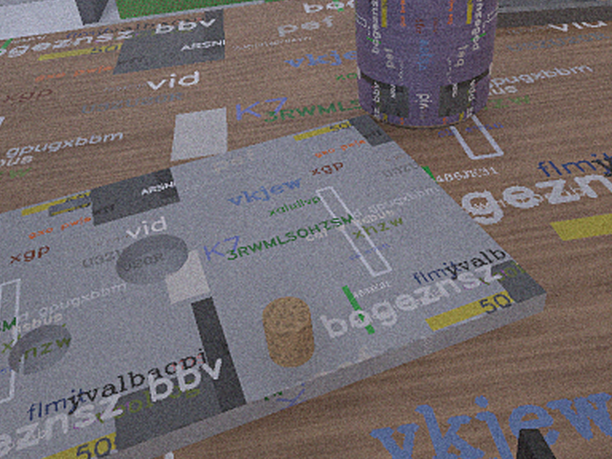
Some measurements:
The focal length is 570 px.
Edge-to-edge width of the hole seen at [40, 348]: 2 cm
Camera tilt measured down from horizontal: 40°
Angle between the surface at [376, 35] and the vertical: 0°
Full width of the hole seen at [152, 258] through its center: 3 cm
